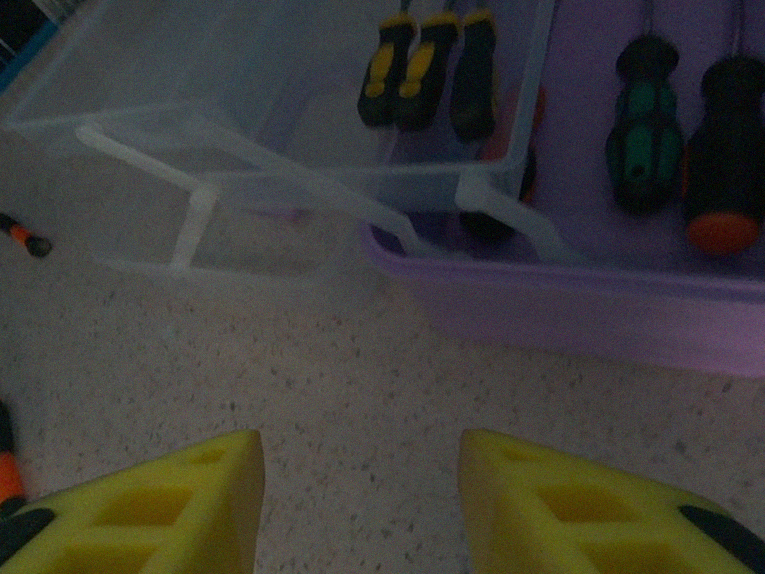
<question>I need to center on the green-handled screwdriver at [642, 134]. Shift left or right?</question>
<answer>Right</answer>
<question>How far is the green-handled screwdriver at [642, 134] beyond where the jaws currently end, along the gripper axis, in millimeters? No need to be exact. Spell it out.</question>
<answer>One hundred forty-seven millimetres</answer>
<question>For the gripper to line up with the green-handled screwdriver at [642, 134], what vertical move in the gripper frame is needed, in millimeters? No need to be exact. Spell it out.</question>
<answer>Up by twenty-nine millimetres</answer>
